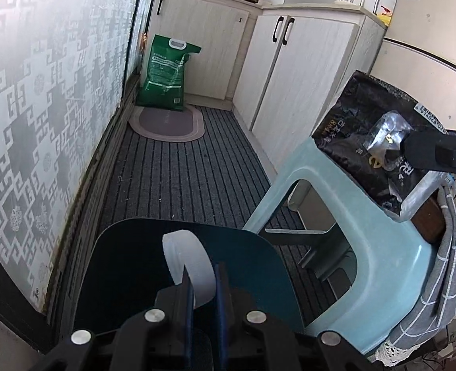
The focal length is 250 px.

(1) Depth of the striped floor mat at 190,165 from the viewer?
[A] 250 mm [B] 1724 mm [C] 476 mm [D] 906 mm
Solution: D
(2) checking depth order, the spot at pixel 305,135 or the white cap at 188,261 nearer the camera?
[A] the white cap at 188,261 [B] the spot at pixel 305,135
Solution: A
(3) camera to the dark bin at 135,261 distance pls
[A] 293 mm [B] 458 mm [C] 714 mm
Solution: A
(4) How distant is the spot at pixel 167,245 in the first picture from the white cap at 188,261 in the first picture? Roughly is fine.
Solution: 15 mm.
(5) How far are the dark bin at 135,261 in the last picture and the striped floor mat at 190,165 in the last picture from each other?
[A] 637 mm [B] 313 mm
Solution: A
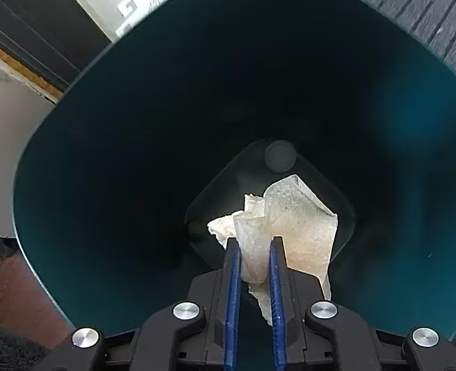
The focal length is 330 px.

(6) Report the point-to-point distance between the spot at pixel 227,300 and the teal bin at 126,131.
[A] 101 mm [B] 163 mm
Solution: B
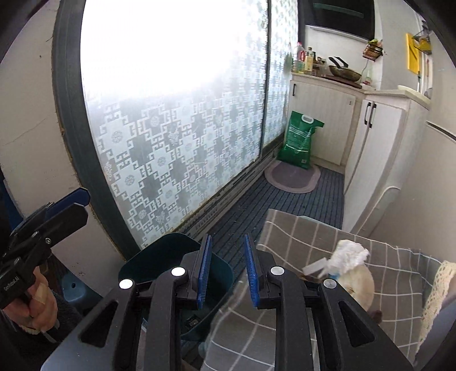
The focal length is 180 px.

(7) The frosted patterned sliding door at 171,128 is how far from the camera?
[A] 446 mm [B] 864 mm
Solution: A
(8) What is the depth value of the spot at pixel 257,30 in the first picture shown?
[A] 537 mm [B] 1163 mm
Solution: B
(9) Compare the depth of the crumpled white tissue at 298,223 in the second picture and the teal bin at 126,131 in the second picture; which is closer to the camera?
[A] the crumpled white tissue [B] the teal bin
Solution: A
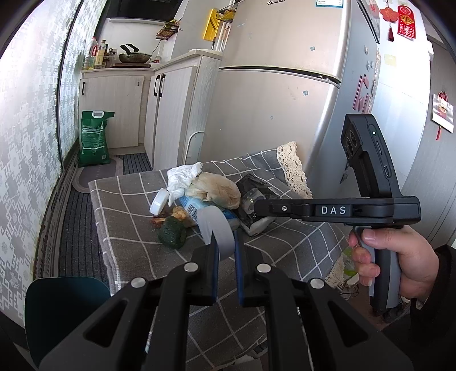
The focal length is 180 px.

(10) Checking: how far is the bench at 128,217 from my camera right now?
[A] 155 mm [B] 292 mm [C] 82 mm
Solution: A
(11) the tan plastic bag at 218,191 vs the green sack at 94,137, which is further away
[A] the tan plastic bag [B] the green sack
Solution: B
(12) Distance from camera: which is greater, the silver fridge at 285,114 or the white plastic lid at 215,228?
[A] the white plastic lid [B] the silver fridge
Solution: B
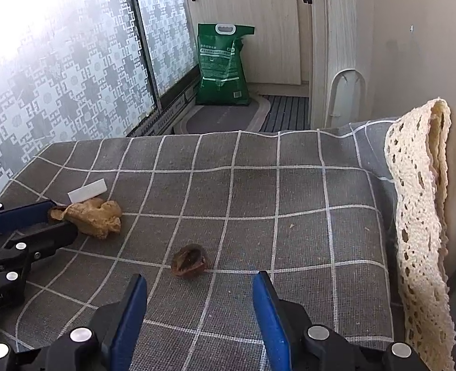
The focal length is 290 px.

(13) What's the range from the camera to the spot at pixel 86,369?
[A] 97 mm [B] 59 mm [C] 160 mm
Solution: B
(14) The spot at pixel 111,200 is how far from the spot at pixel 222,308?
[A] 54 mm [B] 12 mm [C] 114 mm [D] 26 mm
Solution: C
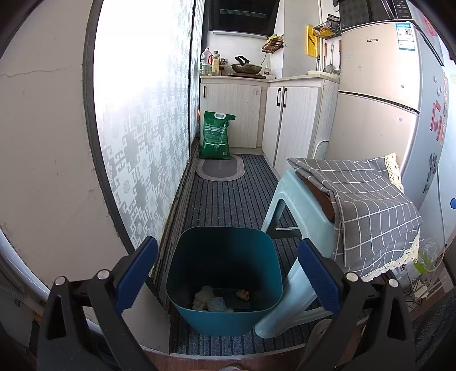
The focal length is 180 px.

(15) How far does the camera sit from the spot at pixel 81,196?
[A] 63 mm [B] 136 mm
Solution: B
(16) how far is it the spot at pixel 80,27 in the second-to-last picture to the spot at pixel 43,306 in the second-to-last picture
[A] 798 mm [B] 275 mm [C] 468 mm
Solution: A
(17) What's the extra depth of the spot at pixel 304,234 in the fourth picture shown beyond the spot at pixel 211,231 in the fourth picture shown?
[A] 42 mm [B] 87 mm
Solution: B
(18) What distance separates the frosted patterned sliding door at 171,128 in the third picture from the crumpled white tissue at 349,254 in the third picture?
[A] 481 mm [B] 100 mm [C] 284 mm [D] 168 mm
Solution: A
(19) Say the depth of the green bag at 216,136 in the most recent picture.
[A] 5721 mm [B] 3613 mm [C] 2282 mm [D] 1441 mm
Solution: D
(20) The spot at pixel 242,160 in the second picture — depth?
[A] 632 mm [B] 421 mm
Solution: B
